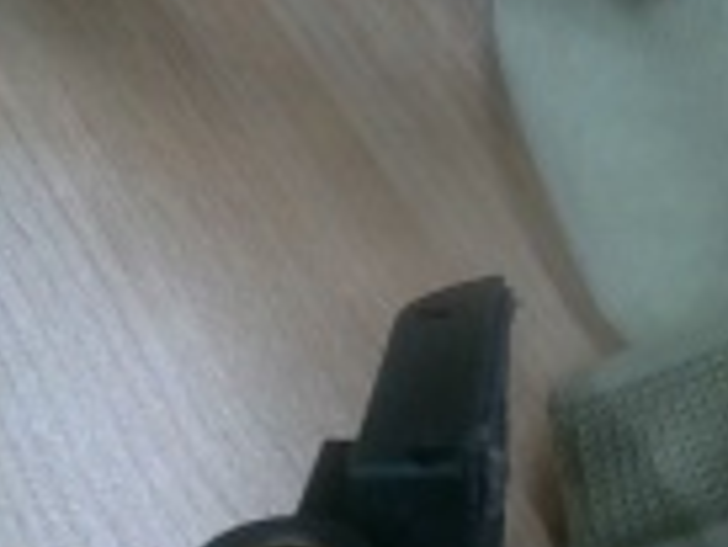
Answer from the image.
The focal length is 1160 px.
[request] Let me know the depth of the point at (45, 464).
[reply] about 127mm
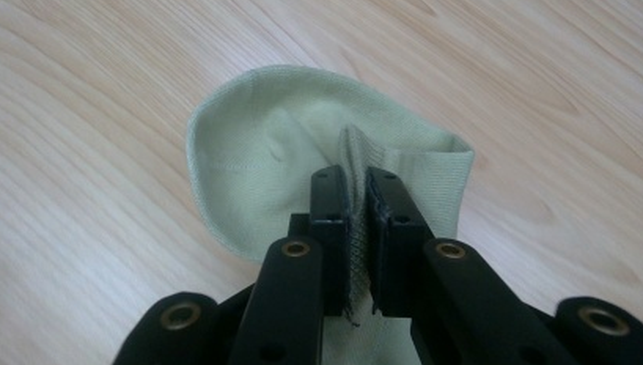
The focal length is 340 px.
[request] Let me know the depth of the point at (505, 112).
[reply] about 190mm
